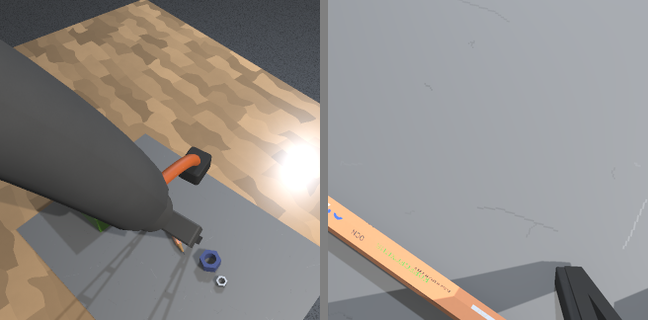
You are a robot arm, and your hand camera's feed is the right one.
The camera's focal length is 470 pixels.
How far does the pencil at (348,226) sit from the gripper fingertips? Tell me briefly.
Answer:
Approximately 3 centimetres.
